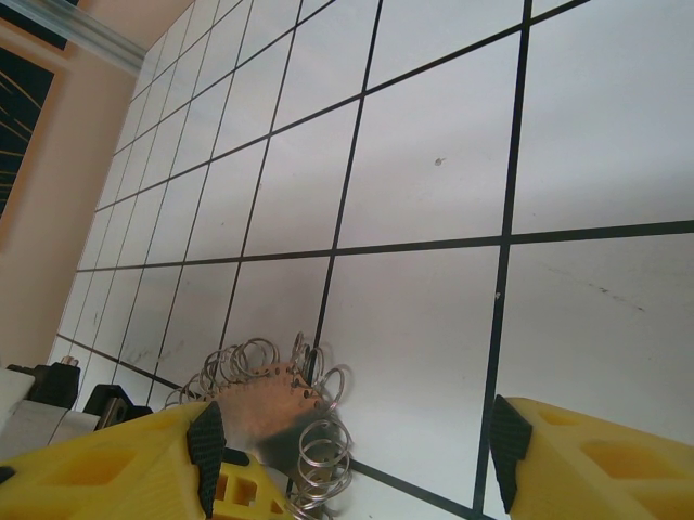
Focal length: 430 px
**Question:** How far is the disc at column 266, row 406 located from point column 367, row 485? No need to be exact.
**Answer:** 8 cm.

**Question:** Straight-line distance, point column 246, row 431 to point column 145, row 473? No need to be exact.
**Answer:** 20 cm.

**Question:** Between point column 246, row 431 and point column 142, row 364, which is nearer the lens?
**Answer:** Point column 246, row 431.

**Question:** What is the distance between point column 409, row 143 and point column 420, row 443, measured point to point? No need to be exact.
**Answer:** 14 cm.

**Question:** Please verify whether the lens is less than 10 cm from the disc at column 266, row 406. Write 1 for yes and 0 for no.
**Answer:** 0

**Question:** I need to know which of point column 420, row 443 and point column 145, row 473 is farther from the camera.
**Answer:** Point column 420, row 443.

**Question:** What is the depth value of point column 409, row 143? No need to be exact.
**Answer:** 22 cm.

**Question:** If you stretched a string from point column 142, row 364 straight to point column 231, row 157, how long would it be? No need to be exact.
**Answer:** 20 cm.

